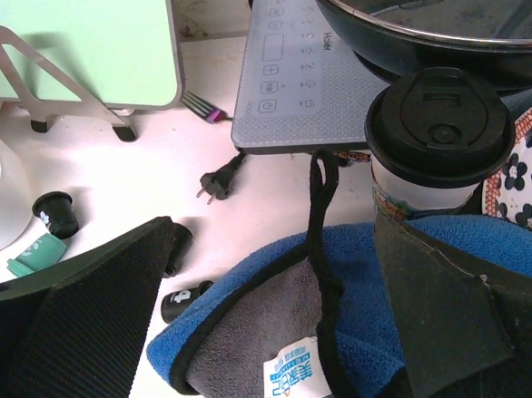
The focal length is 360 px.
1. How far should the hand move laterally to line up with the black-lidded cup seen at x=438, y=140?
Close to 4.0in right.
2. Right or left: which way to slide the gripper toward the plug seen at x=218, y=180?
left
3. if the hand moves 1.3in straight ahead, does it still fall short of the black-lidded cup seen at x=438, y=140
yes
4. Suppose you drive the end effector forward by 2in. Would you still come up short of the plug seen at x=218, y=180?
yes
5. How far left or right should I steer the arm to line up with the blue-and-grey cloth seen at x=270, y=325?
Best guess: 0.2in right.
